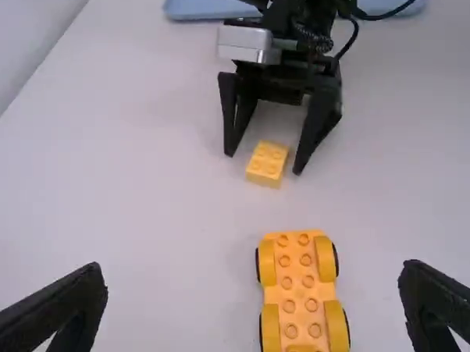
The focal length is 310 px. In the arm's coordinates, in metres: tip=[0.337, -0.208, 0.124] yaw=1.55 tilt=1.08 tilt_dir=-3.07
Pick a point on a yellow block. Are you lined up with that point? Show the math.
Yellow block: at (266, 165)
Spot straight below the gripper: (288, 331)
Error right in the picture ≈ -0.012 m
Error up in the picture ≈ 0.140 m
Picture right, in the arm's axes = (cos(yaw), sin(yaw)) = (cos(1.55), sin(1.55)) = (0.021, 1.000)
Picture up, in the arm's axes = (-sin(yaw), cos(yaw)) = (-1.000, 0.021)
Move = error right · picture right + error up · picture up = -0.012 · (0.021, 1.000) + 0.140 · (-1.000, 0.021) = (-0.140, -0.009) m
New position = tip + move = (0.337, -0.208) + (-0.140, -0.009) = (0.197, -0.217) m
Distance to move = √((-0.140)² + (-0.009)²) = 0.140 m
Lined up (within 0.02 m)? 0.140 ≥ 0.02, so no
